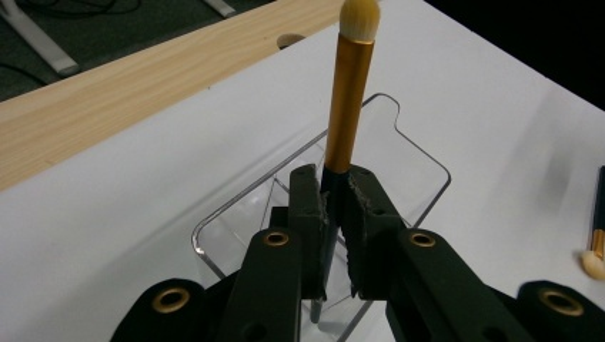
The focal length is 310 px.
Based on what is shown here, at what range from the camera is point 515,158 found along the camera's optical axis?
1.078 ft

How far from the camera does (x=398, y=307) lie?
70mm

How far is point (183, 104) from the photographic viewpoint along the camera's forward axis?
268 millimetres

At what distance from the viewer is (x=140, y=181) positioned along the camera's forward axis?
0.722ft

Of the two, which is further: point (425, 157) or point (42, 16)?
point (42, 16)

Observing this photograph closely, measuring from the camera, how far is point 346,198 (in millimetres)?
96

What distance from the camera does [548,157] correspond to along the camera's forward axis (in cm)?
34.3

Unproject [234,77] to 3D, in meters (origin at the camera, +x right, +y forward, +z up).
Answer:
(-0.066, 0.300, 0.091)

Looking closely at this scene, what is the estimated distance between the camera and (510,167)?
0.319 meters

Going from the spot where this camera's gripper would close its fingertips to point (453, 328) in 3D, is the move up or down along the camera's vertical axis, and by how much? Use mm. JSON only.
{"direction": "down", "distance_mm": 16}

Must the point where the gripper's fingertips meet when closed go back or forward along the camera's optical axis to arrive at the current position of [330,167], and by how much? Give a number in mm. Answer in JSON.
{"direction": "back", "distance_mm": 20}

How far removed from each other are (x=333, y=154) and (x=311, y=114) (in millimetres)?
210

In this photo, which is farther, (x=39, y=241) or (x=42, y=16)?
(x=42, y=16)

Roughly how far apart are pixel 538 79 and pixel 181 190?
49.3cm

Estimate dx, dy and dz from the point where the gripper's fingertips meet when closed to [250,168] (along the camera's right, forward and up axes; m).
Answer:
(-0.051, 0.134, 0.009)

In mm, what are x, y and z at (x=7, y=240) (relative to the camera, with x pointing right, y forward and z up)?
(-174, 182, -41)

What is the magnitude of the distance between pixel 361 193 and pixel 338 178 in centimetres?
1.0

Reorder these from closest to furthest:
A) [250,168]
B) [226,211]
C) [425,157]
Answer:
[226,211]
[425,157]
[250,168]

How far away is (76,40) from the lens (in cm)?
119.4

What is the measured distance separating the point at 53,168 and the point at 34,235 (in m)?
0.049

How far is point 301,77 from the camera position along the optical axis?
1.058 feet

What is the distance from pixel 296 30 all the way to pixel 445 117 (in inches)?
8.55

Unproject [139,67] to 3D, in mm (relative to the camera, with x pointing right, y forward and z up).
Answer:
(-164, 308, 104)

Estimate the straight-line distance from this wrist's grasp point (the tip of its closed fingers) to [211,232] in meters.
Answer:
0.046

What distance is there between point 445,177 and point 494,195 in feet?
0.531

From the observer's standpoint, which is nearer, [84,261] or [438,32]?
[84,261]

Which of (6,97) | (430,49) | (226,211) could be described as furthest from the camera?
(6,97)
